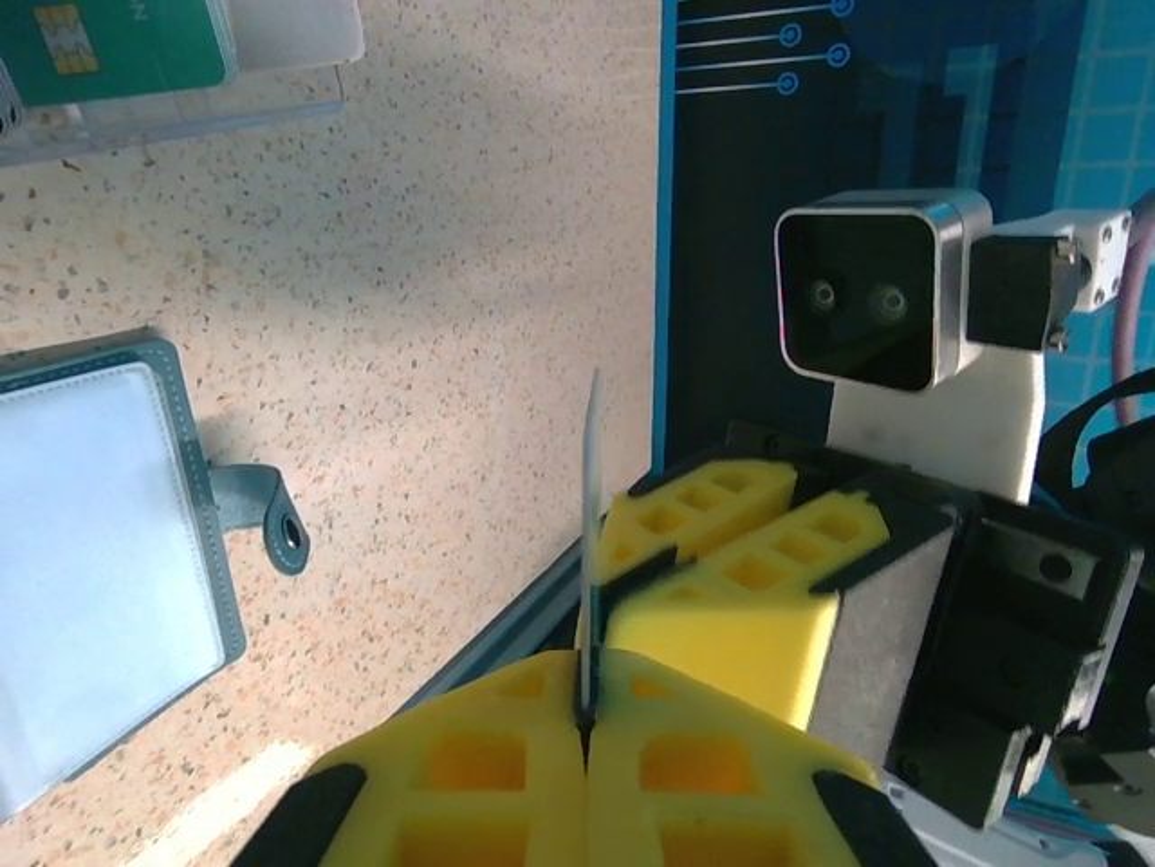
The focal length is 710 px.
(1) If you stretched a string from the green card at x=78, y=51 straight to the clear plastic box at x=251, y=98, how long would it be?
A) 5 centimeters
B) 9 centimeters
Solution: B) 9 centimeters
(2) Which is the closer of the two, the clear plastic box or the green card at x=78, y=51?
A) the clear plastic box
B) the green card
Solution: B) the green card
